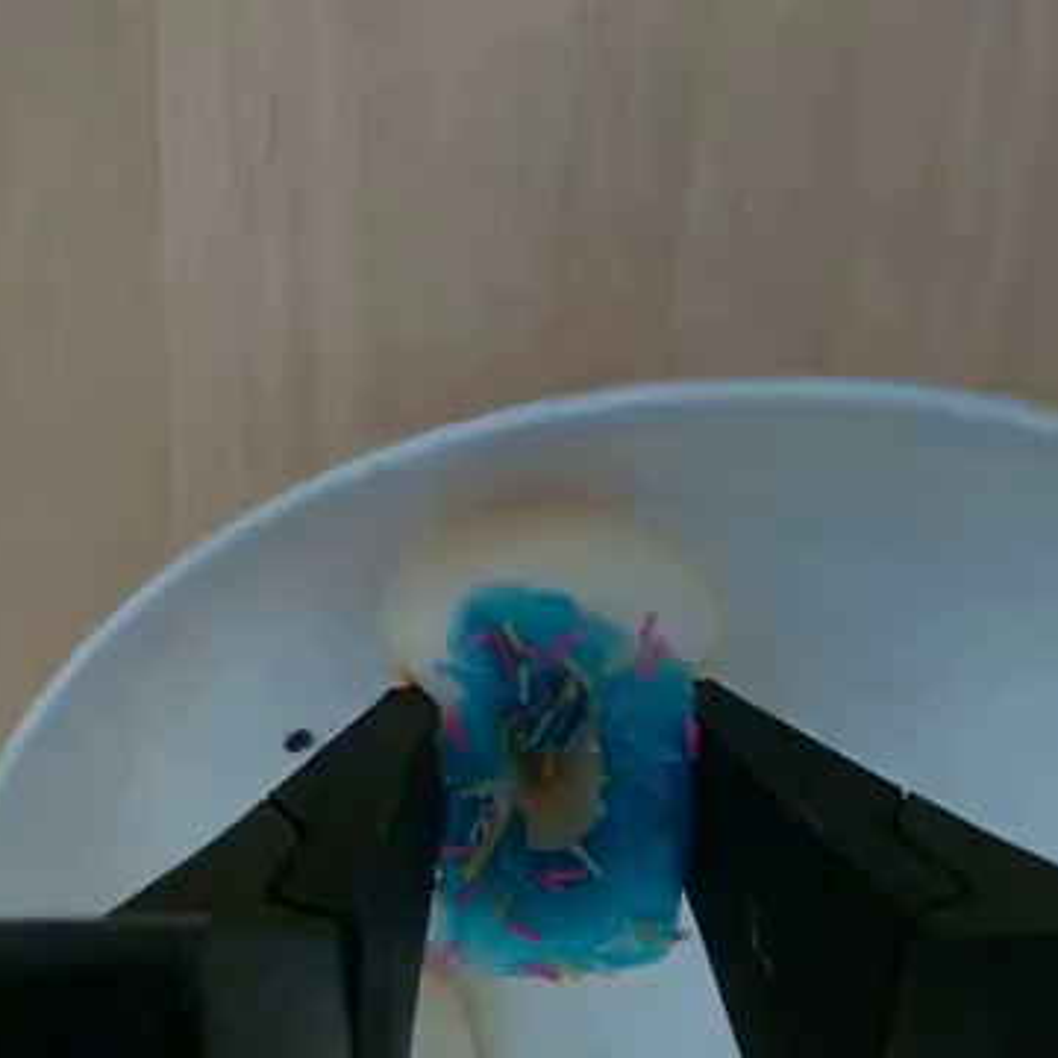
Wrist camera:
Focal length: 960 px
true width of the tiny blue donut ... 2.4 cm.
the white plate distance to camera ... 10.0 cm.
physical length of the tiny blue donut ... 4.0 cm.
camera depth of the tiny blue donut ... 9.4 cm.
